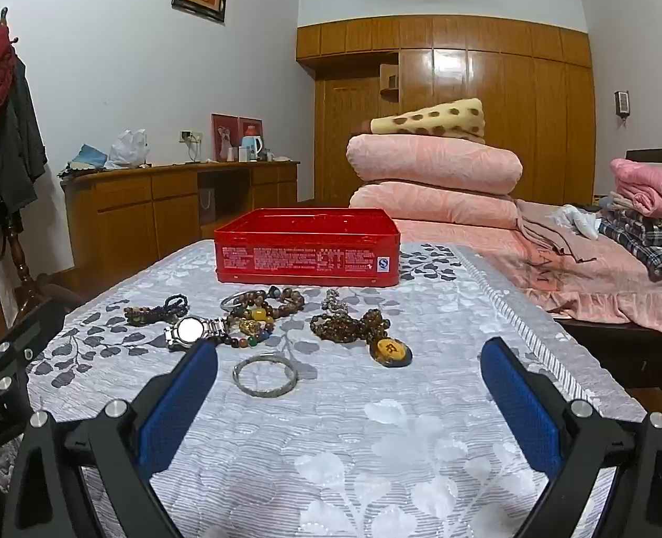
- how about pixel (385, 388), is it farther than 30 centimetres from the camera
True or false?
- false
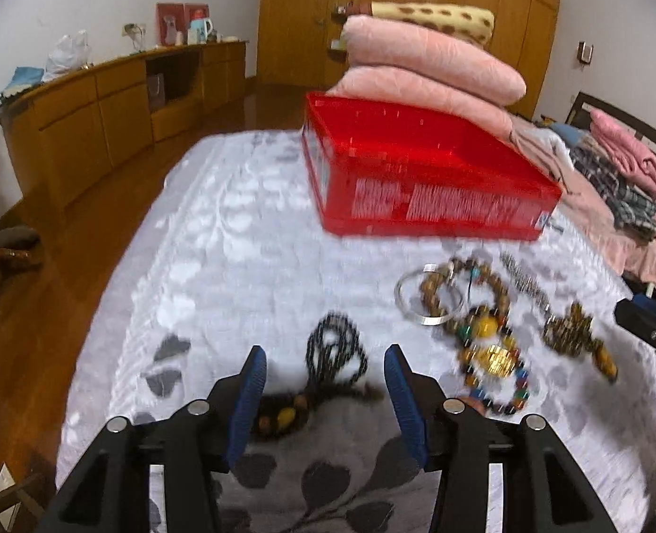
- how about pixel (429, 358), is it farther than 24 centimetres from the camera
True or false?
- false
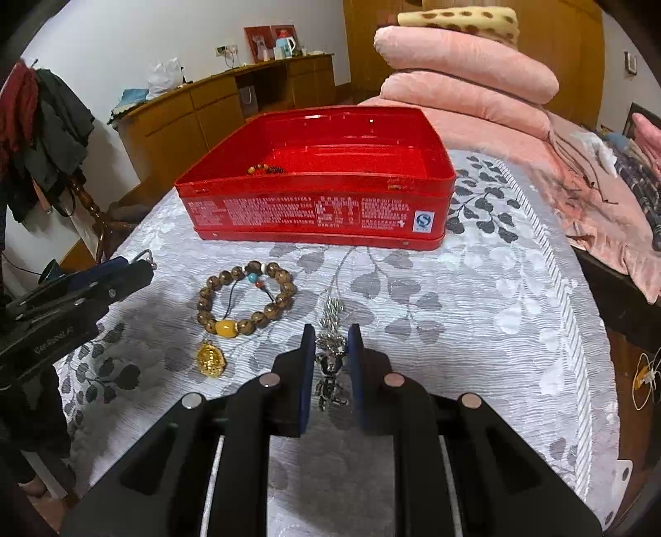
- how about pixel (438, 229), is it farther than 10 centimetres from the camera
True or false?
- true
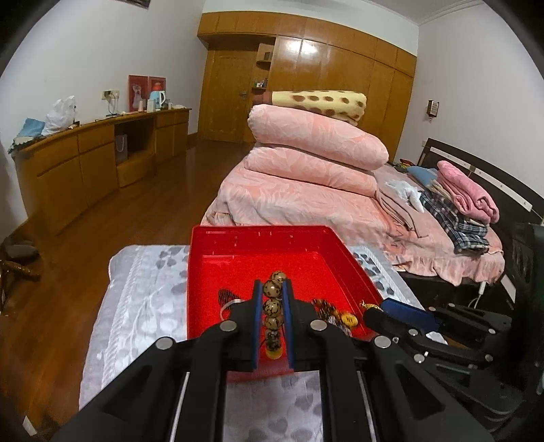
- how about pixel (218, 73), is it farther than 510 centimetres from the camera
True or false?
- false
